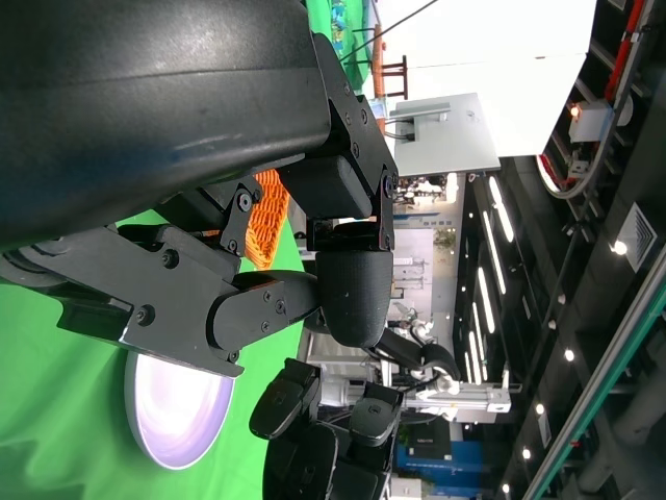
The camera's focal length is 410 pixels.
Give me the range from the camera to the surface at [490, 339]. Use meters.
6.791 m
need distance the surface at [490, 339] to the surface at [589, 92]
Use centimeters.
395.4 cm
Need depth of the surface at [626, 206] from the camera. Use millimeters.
4088 mm
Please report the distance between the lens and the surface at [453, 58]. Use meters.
1.803 m
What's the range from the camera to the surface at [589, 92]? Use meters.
4.711 m
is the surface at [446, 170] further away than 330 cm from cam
nope
